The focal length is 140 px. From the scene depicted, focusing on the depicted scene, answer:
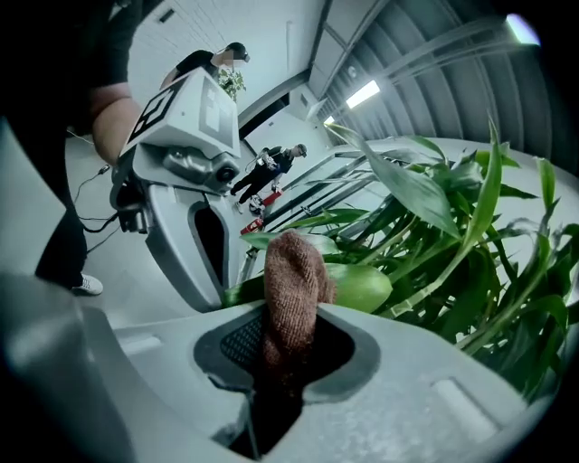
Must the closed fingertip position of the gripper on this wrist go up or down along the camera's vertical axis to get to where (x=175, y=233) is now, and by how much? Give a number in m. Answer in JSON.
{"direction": "up", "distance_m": 0.051}

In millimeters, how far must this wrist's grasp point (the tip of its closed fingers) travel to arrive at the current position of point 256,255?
1957

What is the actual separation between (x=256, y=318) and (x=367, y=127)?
3.863 meters

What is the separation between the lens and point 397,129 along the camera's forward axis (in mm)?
1773

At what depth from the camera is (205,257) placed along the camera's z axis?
0.092m

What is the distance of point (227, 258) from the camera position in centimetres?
12.0

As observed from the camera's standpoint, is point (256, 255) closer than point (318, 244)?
No

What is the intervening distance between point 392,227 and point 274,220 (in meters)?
2.534

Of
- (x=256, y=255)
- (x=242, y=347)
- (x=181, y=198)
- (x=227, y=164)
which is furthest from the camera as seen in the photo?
(x=256, y=255)

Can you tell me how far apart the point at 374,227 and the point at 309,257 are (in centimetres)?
16.2

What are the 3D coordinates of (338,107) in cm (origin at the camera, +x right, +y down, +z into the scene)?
(125.4, -327.2, 276.5)

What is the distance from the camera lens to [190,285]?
0.073 meters

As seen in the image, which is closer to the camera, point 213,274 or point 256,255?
point 213,274

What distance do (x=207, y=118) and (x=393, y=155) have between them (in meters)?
0.260

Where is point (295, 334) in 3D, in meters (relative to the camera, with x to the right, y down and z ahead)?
(0.002, 0.061, 0.069)

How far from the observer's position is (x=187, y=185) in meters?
0.091

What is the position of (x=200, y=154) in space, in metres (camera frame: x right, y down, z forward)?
(-0.074, -0.063, 0.091)

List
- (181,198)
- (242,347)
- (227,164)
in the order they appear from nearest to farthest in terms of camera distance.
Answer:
1. (242,347)
2. (181,198)
3. (227,164)

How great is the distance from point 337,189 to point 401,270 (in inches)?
71.30

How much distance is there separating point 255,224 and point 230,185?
212.8 cm

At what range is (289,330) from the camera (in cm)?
7.0

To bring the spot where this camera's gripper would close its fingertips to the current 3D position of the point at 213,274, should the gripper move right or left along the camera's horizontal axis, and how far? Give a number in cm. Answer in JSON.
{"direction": "left", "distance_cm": 5.2}

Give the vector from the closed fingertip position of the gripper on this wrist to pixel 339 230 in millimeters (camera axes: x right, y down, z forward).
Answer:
(97, -55, 138)

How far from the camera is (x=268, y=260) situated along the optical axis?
0.326 ft

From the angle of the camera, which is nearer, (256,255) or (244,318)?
(244,318)

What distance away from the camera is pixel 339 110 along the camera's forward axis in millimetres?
2847

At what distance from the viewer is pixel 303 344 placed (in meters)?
0.069
